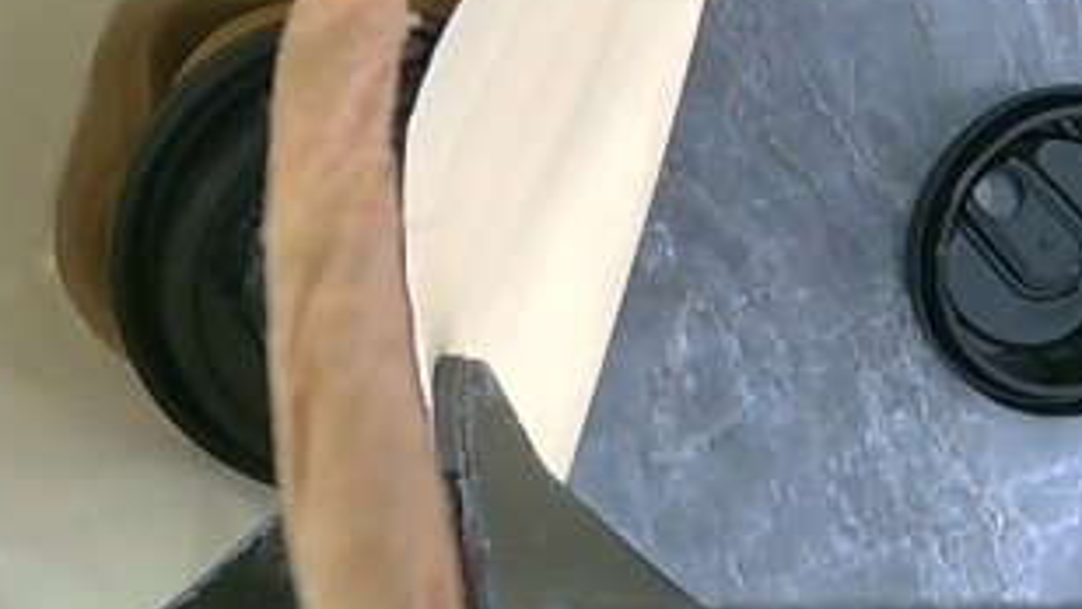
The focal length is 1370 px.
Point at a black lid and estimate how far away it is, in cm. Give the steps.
Location: (1073, 218)
Opposite edges: (1069, 89), (1069, 414)
Size in pixels = 414 - 89 = 325 px
Real size: about 8.8 cm
Depth = focal length * real size / size in pixels = 1370 * 8.8 / 325 = 37.1 cm
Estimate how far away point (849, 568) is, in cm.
38.9
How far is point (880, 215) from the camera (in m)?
0.38
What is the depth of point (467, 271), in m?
0.14
